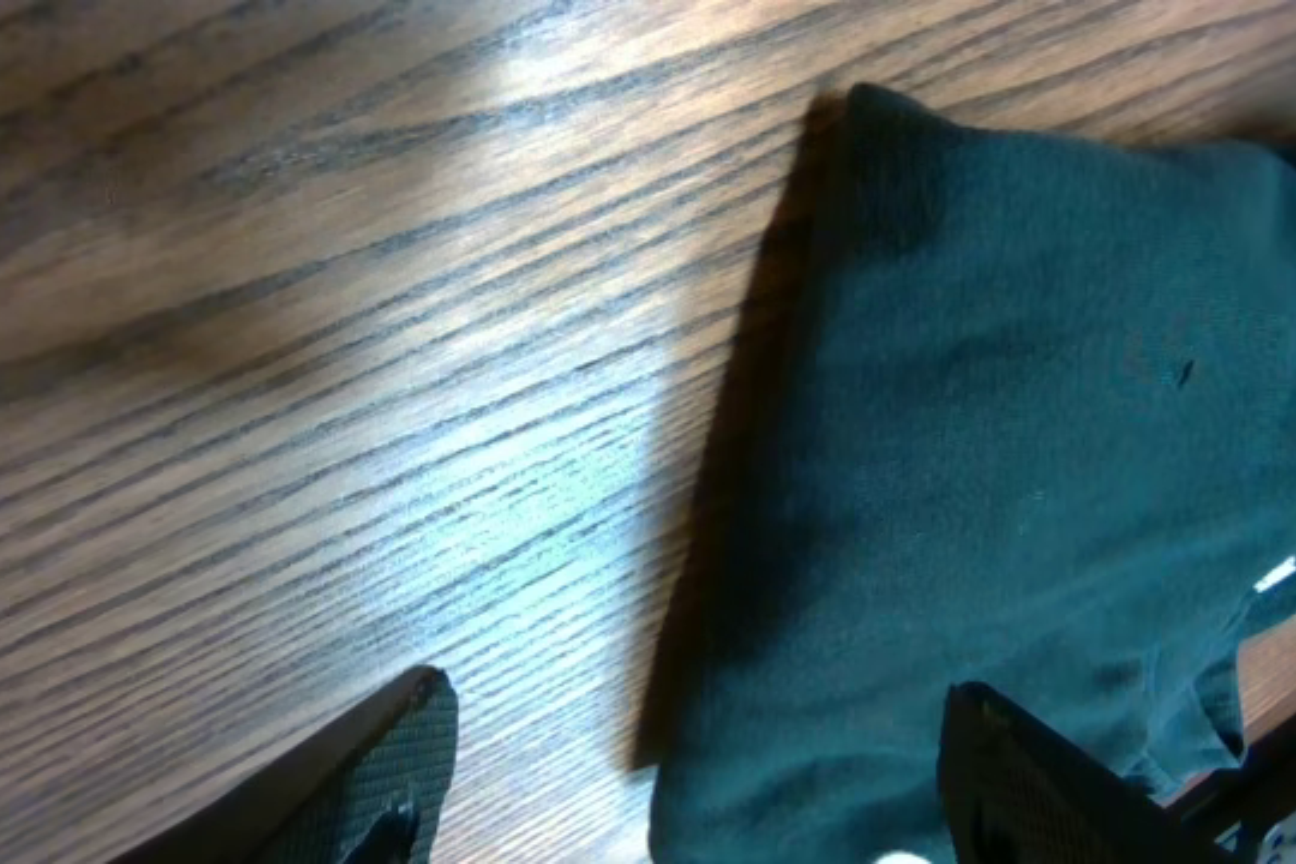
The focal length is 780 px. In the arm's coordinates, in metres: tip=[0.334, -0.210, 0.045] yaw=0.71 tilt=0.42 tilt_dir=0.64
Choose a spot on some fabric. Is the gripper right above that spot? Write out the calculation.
Fabric: pixel (1124, 394)
Where the gripper would land: (576, 493)
Error right in the picture ~ 0.102 m
Error up in the picture ~ 0.013 m
Picture right, in the arm's axes = (cos(yaw), sin(yaw)) = (cos(0.71), sin(0.71)) = (0.758, 0.652)
Picture up, in the arm's axes = (-sin(yaw), cos(yaw)) = (-0.652, 0.758)
Move = error right * picture right + error up * picture up = 0.102 * (0.758, 0.652) + 0.013 * (-0.652, 0.758) = (0.069, 0.076) m
New position = tip + move = (0.334, -0.210) + (0.069, 0.076) = (0.403, -0.134) m
Distance to move = sqrt(0.069**2 + 0.076**2) = 0.103 m
Lined up (within 0.02 m)? 0.103 >= 0.02, so no
